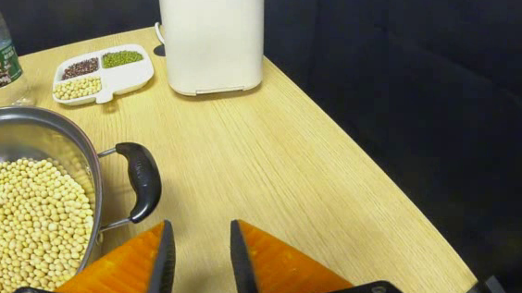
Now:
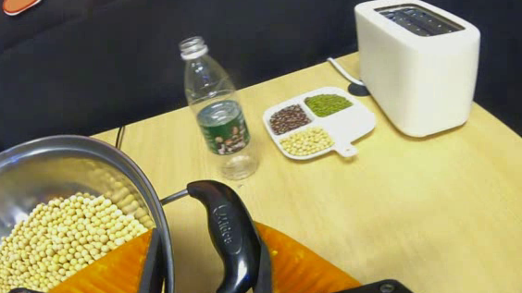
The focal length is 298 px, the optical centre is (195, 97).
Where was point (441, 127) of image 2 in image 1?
[213, 87]
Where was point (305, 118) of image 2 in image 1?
[94, 69]
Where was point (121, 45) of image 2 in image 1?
out of view
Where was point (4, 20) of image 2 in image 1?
out of view
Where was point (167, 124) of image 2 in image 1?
out of view
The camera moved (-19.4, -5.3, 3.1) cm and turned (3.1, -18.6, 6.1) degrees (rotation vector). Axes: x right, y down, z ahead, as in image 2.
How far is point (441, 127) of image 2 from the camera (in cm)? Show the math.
Same point in image 1: (213, 87)
Lens distortion: too large to triangulate
Estimated depth ≈ 30.4 cm
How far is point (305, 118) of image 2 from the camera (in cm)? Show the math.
Same point in image 1: (94, 69)
Lens distortion: too large to triangulate
Estimated depth ≈ 45.5 cm
